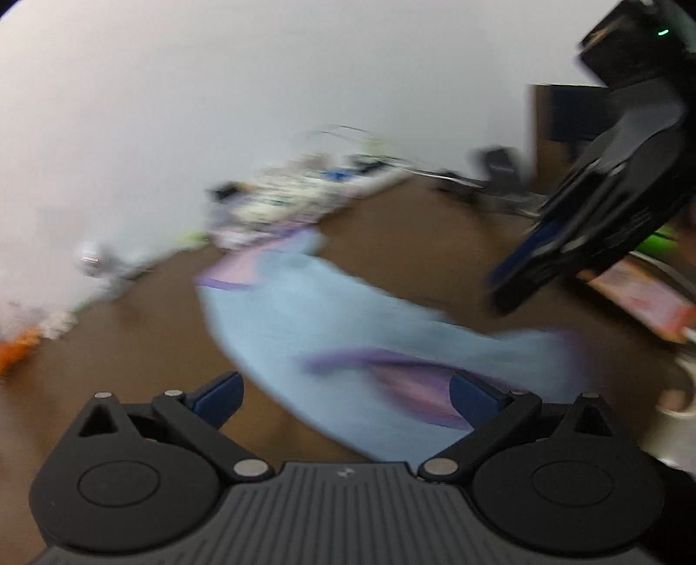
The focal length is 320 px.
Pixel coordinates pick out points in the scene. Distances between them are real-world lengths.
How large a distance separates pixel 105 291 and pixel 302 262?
460 mm

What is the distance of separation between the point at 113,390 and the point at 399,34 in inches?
37.62

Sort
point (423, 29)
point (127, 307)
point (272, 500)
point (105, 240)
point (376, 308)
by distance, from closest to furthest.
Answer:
point (272, 500) < point (376, 308) < point (127, 307) < point (105, 240) < point (423, 29)

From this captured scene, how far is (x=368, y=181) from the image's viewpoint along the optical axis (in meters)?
0.587

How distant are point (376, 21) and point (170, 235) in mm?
730

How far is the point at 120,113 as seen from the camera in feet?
1.555

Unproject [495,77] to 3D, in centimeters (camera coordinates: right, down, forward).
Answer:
(48.6, -71.9, 79.7)

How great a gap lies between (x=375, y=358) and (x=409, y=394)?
0.043 metres

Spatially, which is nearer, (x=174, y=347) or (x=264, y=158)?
(x=174, y=347)

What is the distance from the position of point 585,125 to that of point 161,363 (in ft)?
3.120

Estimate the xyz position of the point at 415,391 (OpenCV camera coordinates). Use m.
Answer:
(0.044, 0.060, 0.199)

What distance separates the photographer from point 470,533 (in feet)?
0.135

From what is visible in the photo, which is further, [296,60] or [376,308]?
[296,60]

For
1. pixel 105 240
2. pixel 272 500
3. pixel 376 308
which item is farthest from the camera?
pixel 105 240

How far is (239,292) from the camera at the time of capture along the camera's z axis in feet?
1.265

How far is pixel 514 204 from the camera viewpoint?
1.162ft

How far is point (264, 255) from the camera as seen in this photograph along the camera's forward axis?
1.513 feet

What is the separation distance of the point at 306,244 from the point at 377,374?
0.905 feet

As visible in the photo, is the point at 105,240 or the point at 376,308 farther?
the point at 105,240

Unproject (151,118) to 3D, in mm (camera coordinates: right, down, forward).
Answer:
(-408, -376, 515)

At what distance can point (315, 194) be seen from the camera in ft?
1.687

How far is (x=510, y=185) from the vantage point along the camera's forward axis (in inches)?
13.69

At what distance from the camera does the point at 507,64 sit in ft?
2.568
